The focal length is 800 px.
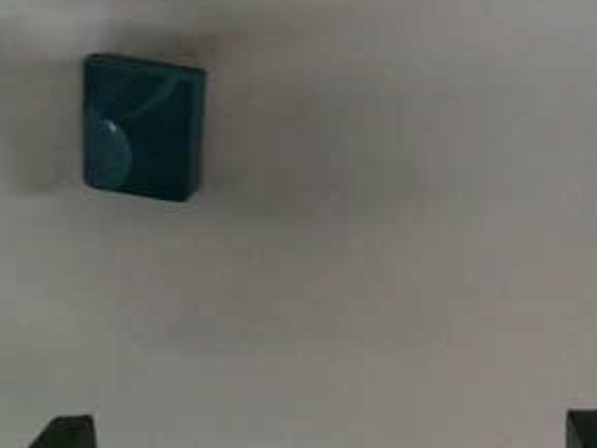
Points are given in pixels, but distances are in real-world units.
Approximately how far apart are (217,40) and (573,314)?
0.271m

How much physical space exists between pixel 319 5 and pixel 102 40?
135 millimetres

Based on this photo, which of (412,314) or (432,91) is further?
(412,314)

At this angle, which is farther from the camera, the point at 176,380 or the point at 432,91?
the point at 176,380

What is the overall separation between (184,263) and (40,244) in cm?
9.9

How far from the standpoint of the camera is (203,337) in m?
0.551

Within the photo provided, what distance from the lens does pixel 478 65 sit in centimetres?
43.8

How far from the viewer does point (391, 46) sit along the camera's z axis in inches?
17.58

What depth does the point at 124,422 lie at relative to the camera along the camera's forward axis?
1.946ft

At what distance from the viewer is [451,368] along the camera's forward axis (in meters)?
0.517

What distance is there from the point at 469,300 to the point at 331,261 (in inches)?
3.52

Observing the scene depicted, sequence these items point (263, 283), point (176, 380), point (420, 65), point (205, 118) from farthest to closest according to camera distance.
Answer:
point (176, 380), point (263, 283), point (205, 118), point (420, 65)

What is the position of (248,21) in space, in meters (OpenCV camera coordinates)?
(-0.029, -0.118, 0.460)

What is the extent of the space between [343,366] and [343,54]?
206 millimetres

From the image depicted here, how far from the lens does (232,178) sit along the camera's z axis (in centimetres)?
50.2

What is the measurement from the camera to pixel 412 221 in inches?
19.08

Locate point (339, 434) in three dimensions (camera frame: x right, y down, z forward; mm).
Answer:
(29, 141, 556)

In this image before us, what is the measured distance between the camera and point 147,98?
18.61 inches

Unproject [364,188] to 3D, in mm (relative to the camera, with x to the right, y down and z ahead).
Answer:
(40, -22, 484)

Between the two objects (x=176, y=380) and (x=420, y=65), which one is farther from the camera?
(x=176, y=380)

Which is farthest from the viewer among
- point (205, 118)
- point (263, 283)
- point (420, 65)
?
point (263, 283)

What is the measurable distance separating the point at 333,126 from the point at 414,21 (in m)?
0.079

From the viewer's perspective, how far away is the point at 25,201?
0.540 metres
